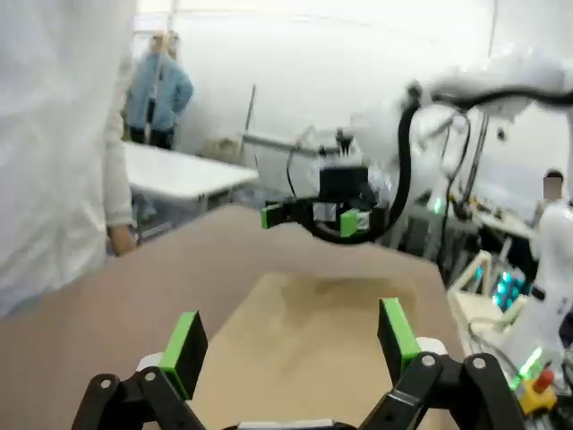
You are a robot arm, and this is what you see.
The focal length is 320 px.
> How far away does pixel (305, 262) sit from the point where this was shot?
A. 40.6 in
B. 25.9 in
B
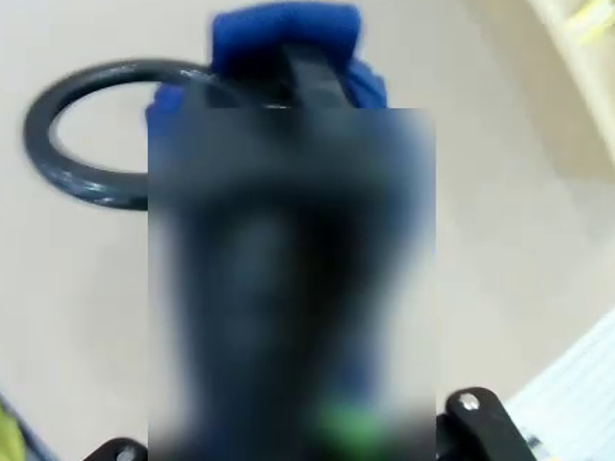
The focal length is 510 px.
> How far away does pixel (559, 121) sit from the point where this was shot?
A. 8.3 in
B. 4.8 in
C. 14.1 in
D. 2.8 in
C
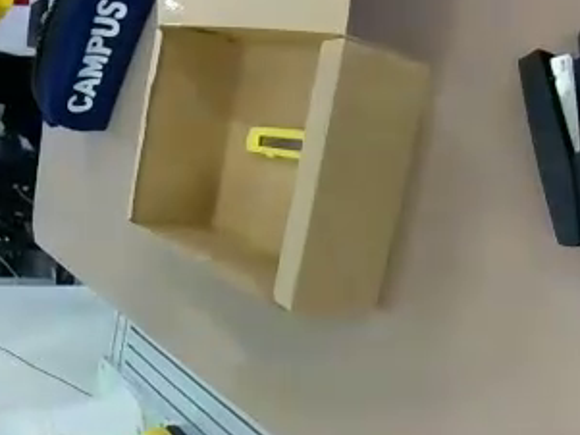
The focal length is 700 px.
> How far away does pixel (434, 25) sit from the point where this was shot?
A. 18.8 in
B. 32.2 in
A
